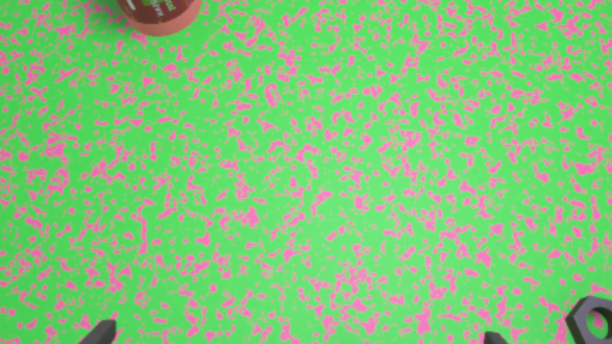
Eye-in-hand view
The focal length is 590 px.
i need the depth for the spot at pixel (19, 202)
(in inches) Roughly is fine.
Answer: 14 in
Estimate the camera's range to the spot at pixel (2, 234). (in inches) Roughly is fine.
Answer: 14 in
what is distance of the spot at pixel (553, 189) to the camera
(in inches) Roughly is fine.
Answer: 14 in
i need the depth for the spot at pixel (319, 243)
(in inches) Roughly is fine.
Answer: 14 in
